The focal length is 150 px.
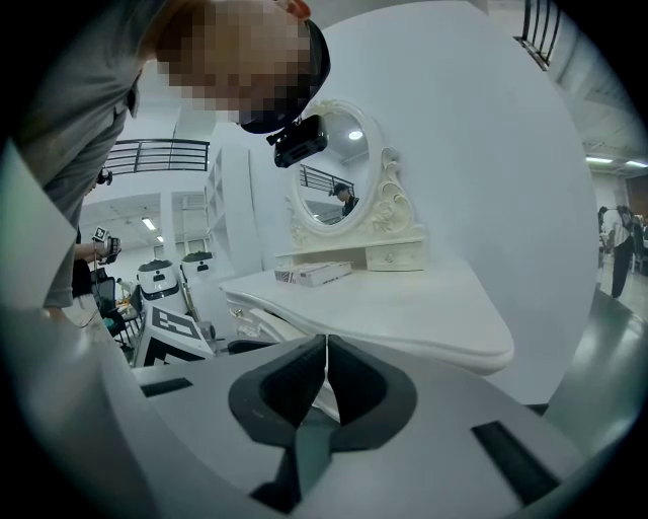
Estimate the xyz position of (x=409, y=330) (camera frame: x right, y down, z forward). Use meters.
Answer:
(0.092, 0.078, 0.149)

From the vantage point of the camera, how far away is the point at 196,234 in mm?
3140

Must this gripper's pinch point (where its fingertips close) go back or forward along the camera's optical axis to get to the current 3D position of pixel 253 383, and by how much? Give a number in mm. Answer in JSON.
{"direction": "back", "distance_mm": 56}

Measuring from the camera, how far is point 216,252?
1534mm

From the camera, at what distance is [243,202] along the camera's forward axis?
1.152 metres

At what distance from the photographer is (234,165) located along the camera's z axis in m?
1.079

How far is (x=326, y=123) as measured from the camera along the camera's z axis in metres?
0.618

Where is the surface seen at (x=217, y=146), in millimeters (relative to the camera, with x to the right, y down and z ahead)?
(-1903, -1995, 1948)

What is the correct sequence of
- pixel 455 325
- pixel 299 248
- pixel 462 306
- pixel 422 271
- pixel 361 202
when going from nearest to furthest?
1. pixel 455 325
2. pixel 462 306
3. pixel 422 271
4. pixel 361 202
5. pixel 299 248

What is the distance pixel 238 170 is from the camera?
1107mm

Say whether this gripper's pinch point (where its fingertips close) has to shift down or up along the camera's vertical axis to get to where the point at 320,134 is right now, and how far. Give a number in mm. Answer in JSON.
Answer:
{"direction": "up", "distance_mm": 299}

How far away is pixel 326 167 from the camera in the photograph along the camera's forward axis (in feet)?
2.252

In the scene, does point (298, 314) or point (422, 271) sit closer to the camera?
point (298, 314)

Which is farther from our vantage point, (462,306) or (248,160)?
(248,160)

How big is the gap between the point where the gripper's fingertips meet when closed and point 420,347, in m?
0.105

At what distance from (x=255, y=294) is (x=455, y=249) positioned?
0.626 m

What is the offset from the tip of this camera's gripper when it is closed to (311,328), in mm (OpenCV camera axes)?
(-15, 46, 104)

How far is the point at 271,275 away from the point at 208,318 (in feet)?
2.327

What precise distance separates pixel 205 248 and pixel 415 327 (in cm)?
454.4

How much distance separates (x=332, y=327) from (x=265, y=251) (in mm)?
1134

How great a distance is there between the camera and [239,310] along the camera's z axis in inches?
21.39

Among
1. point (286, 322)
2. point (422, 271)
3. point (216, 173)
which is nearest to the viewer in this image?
point (286, 322)

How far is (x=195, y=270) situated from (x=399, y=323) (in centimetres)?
261.6

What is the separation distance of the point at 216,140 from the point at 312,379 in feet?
11.893

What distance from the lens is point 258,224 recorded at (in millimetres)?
1208

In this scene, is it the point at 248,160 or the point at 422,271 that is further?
the point at 248,160

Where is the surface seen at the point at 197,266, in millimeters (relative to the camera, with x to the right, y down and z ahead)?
(-1902, 75, 1870)
